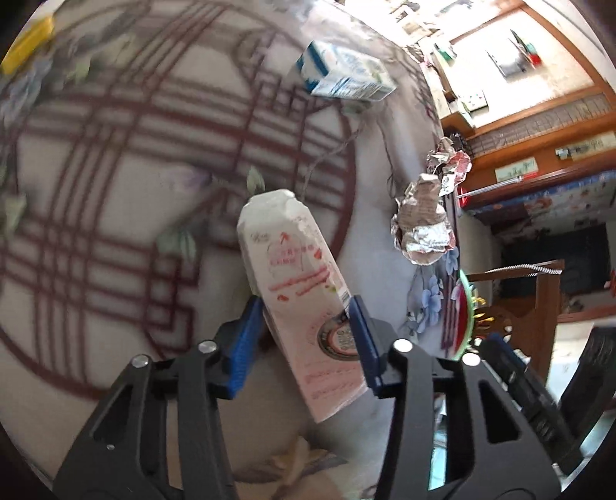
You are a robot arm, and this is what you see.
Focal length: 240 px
pixel (288,320) range from camera: 12.2 centimetres
pixel (500,210) camera depth: 189.3 centimetres
pixel (225,272) depth estimate: 14.8 centimetres
distance camera to pixel (261,212): 12.6 centimetres
pixel (497,235) depth beyond pixel (354,309): 238.7 centimetres
range to pixel (154,350): 11.5 centimetres
